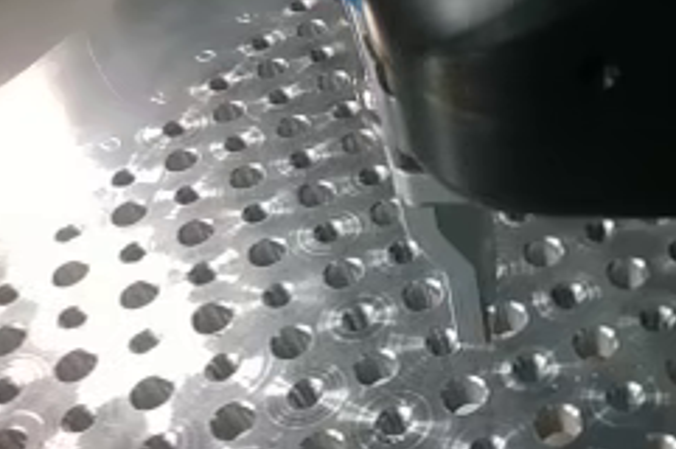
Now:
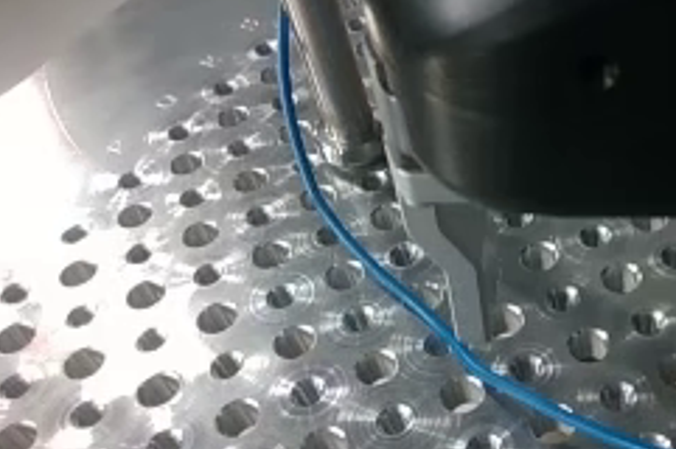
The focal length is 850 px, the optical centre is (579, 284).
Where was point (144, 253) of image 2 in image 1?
[138, 253]
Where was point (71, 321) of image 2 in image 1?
[63, 322]
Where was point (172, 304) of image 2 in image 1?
[166, 304]
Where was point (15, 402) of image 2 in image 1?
[5, 407]
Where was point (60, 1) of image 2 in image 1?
out of view
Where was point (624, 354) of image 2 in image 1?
[631, 353]
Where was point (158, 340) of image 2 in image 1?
[152, 341]
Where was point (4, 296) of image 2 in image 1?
out of view
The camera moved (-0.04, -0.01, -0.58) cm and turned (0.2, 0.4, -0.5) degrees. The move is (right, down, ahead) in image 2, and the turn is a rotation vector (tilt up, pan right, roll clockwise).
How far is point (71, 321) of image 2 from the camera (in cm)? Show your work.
In image 1: (63, 322)
Lens distortion: small
With the camera's turn undone = (63, 322) rotated by (-0.2, -0.4, 0.5) degrees = (54, 321)
Shift in x = 54 - 71 = -17 px
Pixels from centre = 54 - 579 = -525 px
Depth = (focal length * move right - pixels from centre * move ahead) / shift = (850 * (-0.04) - (-525) * (-0.58)) / (-17) = (-34 - 304.5) / (-17) = -338.5 / (-17) = 19.9 cm
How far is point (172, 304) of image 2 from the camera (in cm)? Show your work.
In image 1: (166, 304)
Lens distortion: small
With the camera's turn undone = (166, 304) rotated by (-0.2, -0.4, 0.5) degrees = (158, 303)
Shift in x = 158 - 172 = -14 px
Pixels from centre = 158 - 579 = -421 px
Depth = (focal length * move right - pixels from centre * move ahead) / shift = (850 * (-0.04) - (-421) * (-0.58)) / (-14) = (-34 - 244.18) / (-14) = -278.18 / (-14) = 19.9 cm
